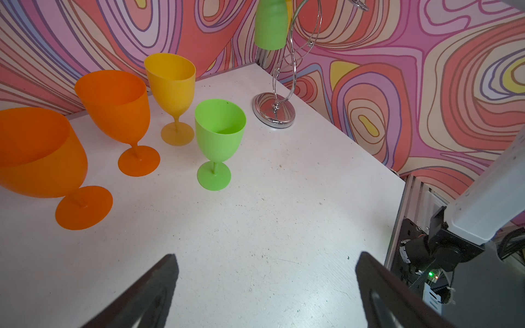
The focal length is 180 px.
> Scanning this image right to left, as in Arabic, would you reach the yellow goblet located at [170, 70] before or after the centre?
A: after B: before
A
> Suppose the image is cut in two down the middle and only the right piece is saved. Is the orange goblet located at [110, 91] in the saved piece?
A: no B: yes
A
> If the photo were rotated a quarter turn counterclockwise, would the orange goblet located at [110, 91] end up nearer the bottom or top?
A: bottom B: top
A
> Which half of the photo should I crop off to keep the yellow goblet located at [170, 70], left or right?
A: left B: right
B
